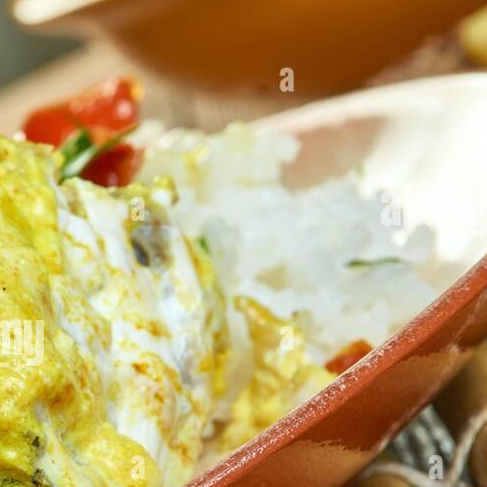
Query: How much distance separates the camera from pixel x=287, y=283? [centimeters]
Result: approx. 33.2 cm
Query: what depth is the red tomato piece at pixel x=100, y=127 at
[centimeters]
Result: approx. 41.0 cm
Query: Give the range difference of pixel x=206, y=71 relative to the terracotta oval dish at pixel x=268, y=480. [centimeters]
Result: approx. 17.8 cm
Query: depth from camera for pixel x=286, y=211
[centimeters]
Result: approx. 33.9 cm
